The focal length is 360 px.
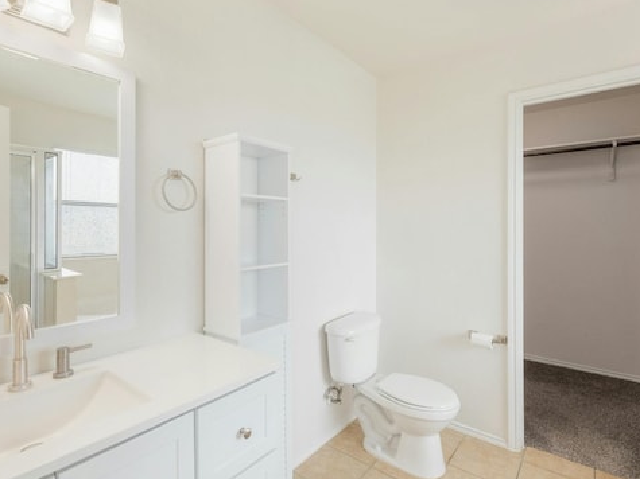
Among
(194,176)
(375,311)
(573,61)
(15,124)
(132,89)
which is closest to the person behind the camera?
(15,124)

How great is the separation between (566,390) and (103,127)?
3639 mm

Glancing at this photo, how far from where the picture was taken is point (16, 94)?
39.1 inches

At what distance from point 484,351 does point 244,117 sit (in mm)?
2020

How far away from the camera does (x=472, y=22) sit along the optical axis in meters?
2.06

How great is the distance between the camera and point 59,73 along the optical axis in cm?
108

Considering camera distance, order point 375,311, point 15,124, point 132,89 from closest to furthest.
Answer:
point 15,124 → point 132,89 → point 375,311

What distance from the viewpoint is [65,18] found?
978mm

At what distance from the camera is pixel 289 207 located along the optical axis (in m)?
1.71

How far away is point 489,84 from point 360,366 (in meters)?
1.93

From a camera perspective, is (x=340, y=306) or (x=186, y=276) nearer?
(x=186, y=276)

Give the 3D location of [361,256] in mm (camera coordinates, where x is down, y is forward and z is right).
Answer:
(116, 2631, 283)

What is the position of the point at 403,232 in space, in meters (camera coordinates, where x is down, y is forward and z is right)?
(-0.06, 2.68, 0.59)

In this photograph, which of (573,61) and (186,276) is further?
(573,61)

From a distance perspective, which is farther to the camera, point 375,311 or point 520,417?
point 375,311

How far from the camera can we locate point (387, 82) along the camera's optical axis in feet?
8.93

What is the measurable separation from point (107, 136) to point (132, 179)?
167 millimetres

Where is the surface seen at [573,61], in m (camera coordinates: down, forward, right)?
(-0.99, 2.10, 1.38)

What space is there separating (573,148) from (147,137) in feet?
11.2

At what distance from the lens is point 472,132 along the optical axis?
7.92 ft

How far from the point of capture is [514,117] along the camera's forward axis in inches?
89.1

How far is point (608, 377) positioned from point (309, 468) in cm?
280

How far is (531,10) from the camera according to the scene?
77.8 inches
